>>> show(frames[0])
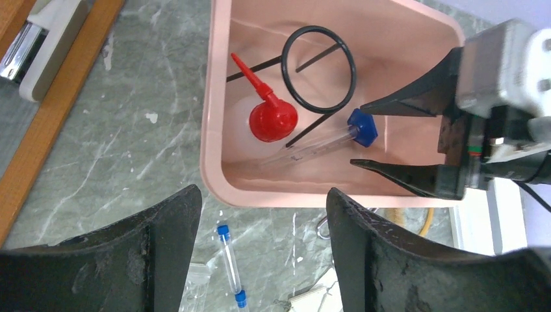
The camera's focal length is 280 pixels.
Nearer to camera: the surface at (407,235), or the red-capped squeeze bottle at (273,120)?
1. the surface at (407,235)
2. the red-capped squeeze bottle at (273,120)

1

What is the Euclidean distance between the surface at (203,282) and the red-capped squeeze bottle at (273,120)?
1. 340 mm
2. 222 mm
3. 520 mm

2

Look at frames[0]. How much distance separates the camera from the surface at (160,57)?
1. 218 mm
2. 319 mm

2

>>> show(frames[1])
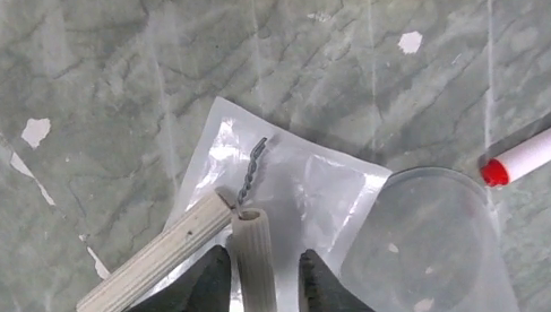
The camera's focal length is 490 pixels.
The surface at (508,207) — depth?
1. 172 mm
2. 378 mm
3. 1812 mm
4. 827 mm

1

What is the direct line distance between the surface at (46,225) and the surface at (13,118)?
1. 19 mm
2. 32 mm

2

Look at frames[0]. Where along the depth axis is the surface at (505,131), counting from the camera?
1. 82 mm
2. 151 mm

2

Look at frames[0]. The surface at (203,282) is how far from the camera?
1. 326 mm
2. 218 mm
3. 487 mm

1

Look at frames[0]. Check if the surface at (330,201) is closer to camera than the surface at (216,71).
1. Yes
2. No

1

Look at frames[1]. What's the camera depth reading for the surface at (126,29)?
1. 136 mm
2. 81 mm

1

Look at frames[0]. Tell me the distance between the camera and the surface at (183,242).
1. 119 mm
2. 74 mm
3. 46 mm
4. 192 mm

1

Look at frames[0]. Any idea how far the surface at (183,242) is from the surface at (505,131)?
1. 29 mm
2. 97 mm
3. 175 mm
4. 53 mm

3

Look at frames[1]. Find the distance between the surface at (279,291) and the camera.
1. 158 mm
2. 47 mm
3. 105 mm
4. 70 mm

1

